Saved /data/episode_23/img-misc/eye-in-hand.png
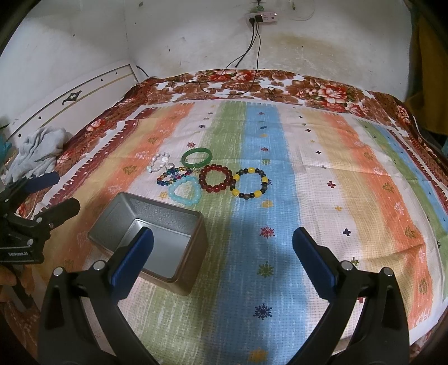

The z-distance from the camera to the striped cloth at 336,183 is 32 centimetres.
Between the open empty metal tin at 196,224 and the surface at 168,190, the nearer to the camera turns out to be the open empty metal tin at 196,224.
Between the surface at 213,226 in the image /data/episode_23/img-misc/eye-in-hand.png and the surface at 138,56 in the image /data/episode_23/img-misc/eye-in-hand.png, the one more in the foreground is the surface at 213,226 in the image /data/episode_23/img-misc/eye-in-hand.png.
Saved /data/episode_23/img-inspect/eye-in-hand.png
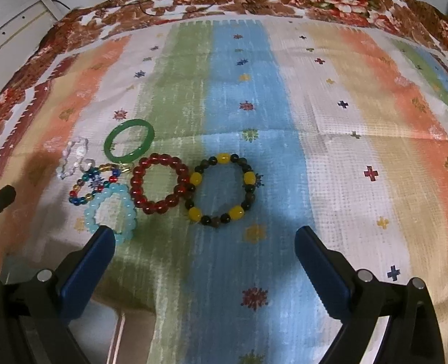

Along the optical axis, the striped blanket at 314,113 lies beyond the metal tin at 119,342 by 17 centimetres.
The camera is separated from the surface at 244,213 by 22 centimetres.
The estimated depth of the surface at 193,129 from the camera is 28 centimetres.
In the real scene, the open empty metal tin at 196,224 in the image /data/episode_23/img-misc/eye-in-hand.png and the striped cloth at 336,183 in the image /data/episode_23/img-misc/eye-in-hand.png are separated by 31 centimetres, point to point.
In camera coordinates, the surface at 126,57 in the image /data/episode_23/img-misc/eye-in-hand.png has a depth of 89 centimetres.
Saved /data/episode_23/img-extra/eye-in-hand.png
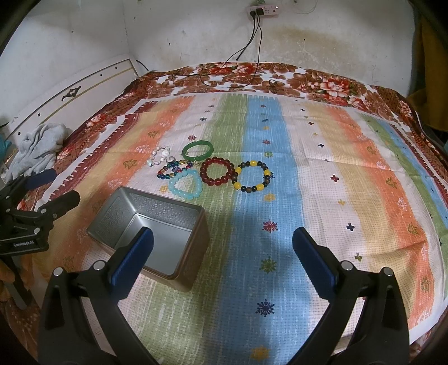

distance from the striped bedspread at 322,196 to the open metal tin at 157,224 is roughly 29 centimetres
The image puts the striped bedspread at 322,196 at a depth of 28 centimetres.
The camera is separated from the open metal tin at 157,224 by 26 centimetres.
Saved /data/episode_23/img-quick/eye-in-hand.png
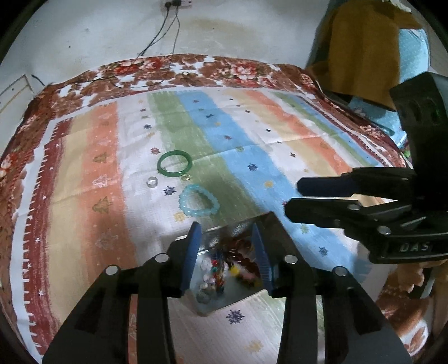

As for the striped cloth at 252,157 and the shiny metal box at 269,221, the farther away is the striped cloth.
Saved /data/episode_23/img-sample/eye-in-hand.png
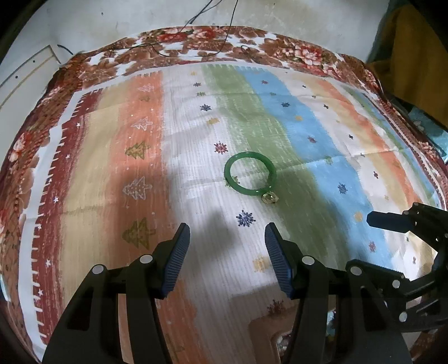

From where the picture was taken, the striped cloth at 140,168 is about 23 centimetres away.
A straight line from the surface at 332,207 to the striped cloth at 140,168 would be 30 centimetres long.
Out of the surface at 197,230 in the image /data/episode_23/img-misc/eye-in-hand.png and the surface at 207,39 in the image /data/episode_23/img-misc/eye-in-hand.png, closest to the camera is the surface at 197,230 in the image /data/episode_23/img-misc/eye-in-hand.png.
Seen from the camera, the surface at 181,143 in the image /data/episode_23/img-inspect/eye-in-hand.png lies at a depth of 27 centimetres.
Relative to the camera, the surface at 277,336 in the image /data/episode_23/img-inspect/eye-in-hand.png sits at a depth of 15 centimetres.
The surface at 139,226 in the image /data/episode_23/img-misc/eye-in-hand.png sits 26 centimetres from the camera.
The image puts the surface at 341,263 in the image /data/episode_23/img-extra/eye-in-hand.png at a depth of 6 centimetres.
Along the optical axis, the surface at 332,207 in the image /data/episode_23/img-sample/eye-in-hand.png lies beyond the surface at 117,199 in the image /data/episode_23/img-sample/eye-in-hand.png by 3 centimetres.
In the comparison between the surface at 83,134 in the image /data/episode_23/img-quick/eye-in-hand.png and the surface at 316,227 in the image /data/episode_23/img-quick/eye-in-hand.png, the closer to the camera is the surface at 316,227 in the image /data/episode_23/img-quick/eye-in-hand.png.
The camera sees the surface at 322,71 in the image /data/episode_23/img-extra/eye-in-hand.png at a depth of 75 centimetres.
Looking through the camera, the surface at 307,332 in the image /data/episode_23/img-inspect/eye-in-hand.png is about 15 centimetres away.
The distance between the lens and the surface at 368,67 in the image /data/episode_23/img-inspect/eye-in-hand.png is 33 centimetres.
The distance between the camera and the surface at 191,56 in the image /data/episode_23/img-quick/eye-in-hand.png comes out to 79 centimetres.
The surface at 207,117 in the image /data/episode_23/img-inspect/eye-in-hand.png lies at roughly 29 centimetres from the camera.
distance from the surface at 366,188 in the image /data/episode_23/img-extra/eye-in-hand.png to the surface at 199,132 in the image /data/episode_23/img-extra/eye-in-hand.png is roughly 44 centimetres
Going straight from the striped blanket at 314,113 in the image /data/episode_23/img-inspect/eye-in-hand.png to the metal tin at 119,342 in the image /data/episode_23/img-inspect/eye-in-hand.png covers 32 centimetres.
